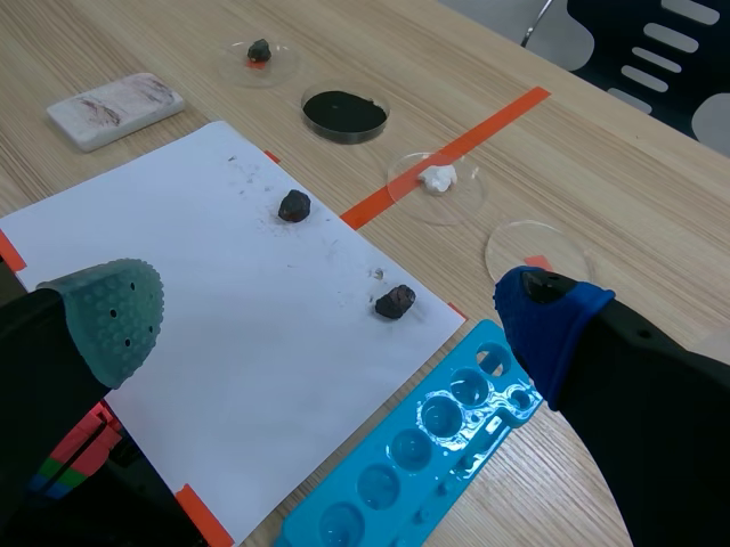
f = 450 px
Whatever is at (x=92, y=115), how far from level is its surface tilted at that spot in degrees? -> 2
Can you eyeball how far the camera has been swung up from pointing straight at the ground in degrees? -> 35
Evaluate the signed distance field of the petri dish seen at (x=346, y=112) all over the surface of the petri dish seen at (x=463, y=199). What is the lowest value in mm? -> 33
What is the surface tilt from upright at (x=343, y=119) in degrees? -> 88
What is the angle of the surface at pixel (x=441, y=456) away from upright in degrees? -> 84
